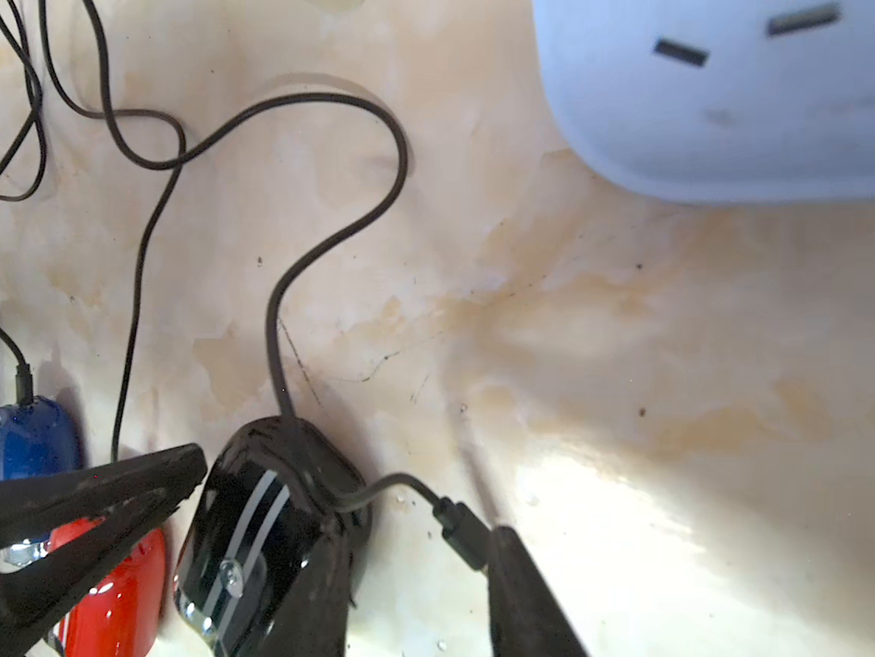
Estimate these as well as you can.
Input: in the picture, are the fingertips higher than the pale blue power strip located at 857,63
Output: No.
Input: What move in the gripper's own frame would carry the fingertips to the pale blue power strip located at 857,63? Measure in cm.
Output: Right by 5.5 cm, then up by 8.0 cm, then forward by 0.7 cm.
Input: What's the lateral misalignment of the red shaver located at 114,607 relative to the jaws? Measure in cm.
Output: Left by 12.3 cm.
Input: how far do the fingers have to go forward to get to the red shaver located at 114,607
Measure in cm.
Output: 6.6 cm.
